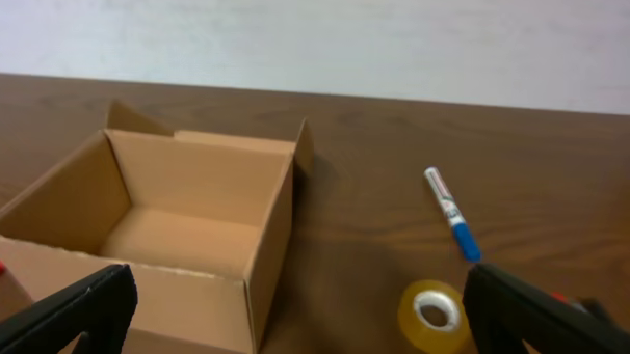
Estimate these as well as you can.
Would the smooth white blue-capped marker located at [462, 234] survive a crop that discards everything to the right of the gripper? Return JSON.
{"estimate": "no"}
Which side should I shove the smooth white blue-capped marker located at [462, 234] from, right or left, so it slides out of the frame across the more distant side edge? Return JSON.
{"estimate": "right"}
